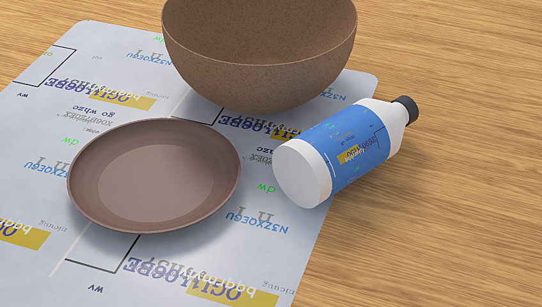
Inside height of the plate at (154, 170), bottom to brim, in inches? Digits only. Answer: 0.6
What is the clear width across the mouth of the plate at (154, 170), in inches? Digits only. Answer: 6.3
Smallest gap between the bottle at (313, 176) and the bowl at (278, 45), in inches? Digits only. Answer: 1.5
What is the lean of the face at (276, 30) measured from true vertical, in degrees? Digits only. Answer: 42
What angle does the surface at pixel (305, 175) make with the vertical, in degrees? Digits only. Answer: 0
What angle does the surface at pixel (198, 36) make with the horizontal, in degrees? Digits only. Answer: 58
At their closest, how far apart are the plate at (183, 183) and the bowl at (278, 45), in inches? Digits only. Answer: 1.1
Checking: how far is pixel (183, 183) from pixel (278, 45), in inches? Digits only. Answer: 9.8
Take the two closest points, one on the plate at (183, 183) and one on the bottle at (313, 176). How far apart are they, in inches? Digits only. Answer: 1.2
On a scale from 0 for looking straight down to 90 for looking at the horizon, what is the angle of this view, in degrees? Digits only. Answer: 50
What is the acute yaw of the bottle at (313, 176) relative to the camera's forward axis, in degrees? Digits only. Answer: 48
